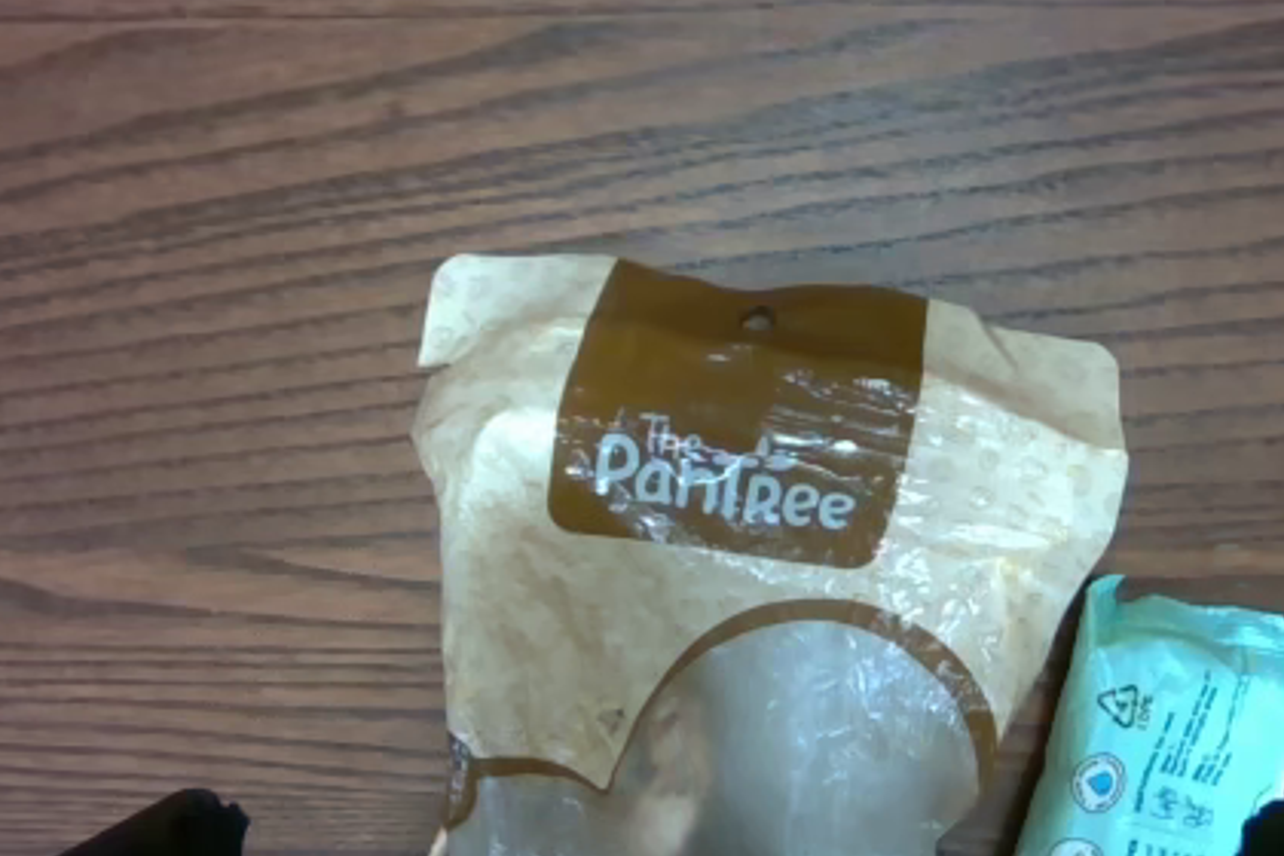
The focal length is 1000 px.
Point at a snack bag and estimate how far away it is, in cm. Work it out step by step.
Location: (774, 548)
Endpoints: (446, 642), (1010, 711)
Size in the image = √((1010 - 446)² + (711 - 642)²) = 568 px
Physical size ≈ 11.9 cm
Distance from the camera = focal length · physical size / size in the image = 1000 · 11.9 / 568 = 21.0 cm
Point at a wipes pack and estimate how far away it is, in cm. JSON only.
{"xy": [1187, 799], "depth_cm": 21.2}
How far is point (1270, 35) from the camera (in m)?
0.219
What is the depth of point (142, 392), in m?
0.229
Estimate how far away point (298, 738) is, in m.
0.236
